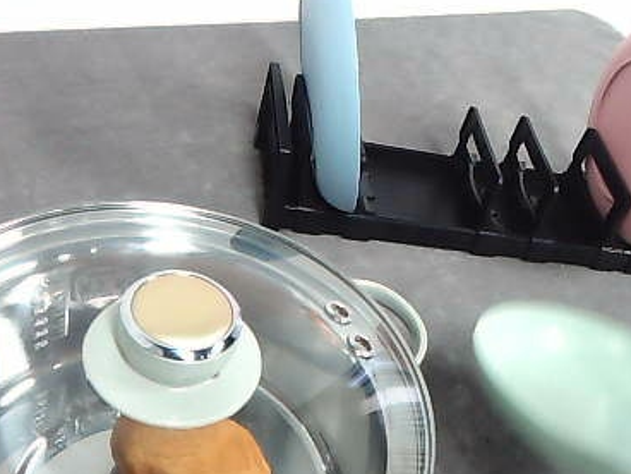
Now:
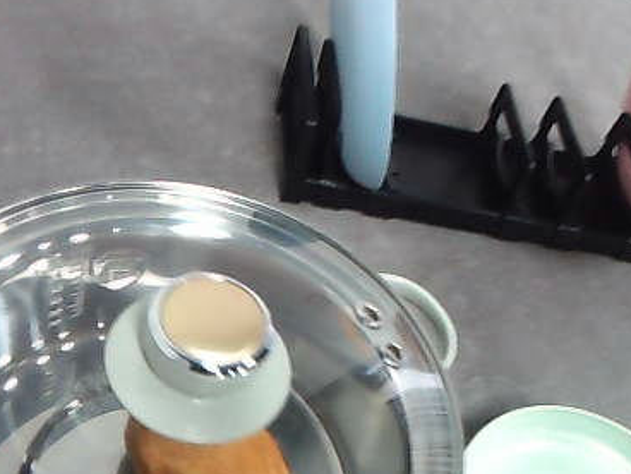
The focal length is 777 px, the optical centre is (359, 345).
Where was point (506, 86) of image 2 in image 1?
[473, 110]
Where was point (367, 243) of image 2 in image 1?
[347, 263]
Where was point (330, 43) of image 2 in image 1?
[301, 78]
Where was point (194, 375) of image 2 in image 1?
[167, 362]
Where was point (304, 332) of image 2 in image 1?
[279, 339]
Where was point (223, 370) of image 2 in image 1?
[195, 355]
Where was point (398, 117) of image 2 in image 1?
[370, 143]
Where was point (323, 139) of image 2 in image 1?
[298, 167]
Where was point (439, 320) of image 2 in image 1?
[412, 320]
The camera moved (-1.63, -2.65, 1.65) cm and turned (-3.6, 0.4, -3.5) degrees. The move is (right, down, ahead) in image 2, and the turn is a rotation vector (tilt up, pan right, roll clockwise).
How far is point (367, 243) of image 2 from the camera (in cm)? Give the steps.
In image 1: (347, 263)
Lens distortion: small
With the camera's turn undone = (347, 263) rotated by (3.6, -0.4, 3.5) degrees = (348, 213)
Shift in y = 213 − 243 = -30 px
Pixels from centre = 213 − 345 = -132 px
Depth = (focal length × move down − pixels from centre × move ahead) ÷ shift = (777 × (-2.65) − (-132) × 1.65) ÷ (-30) = (-2059.05 − (-217.8)) ÷ (-30) = -1841.25 ÷ (-30) = 61.4 cm
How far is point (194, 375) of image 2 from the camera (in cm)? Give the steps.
In image 1: (167, 362)
Lens distortion: small
With the camera's turn undone = (167, 362) rotated by (3.6, -0.4, 3.5) degrees = (162, 301)
Shift in y = 301 − 375 = -74 px
Pixels from centre = 301 − 345 = -44 px
Depth = (focal length × move down − pixels from centre × move ahead) ÷ shift = (777 × (-2.65) − (-44) × 1.65) ÷ (-74) = (-2059.05 − (-72.6)) ÷ (-74) = -1986.45 ÷ (-74) = 26.8 cm
